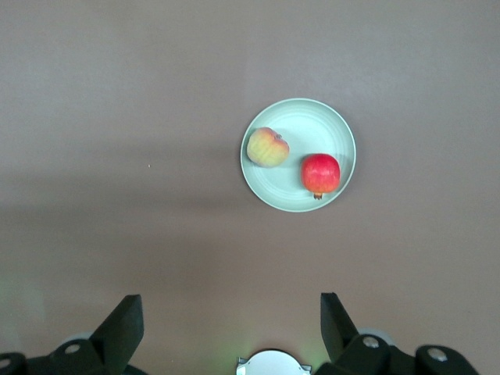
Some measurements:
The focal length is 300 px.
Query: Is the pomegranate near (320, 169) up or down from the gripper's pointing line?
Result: Up.
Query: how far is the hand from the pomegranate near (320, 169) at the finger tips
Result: Approximately 16.3 in.
